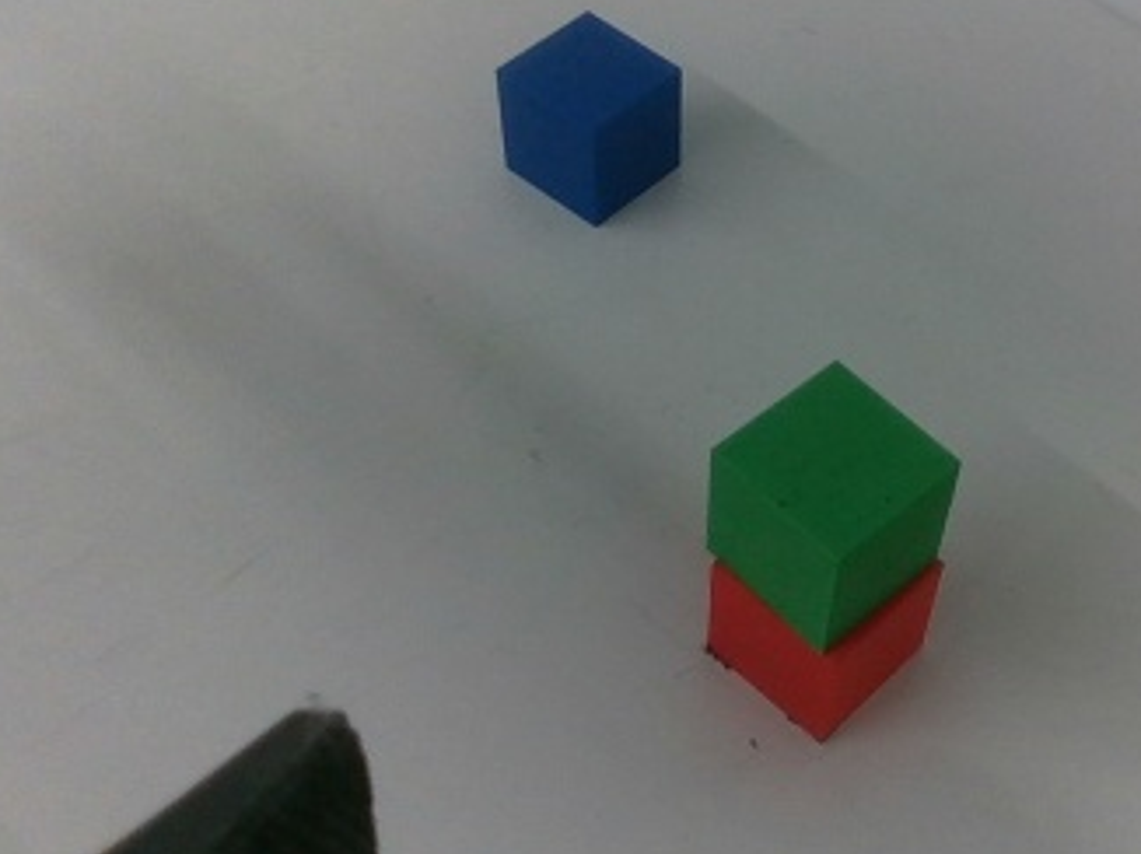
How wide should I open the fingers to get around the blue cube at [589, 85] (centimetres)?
Roughly 7.5 centimetres
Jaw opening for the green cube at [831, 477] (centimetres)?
Roughly 6.7 centimetres
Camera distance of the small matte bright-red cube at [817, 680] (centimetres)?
Roughly 47.4 centimetres
